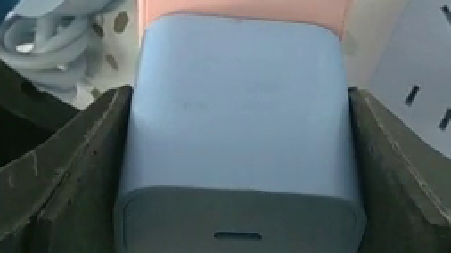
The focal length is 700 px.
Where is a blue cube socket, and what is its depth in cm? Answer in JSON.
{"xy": [237, 173], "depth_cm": 11.5}
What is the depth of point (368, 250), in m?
0.12
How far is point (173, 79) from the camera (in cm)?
12.6
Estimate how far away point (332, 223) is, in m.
0.12
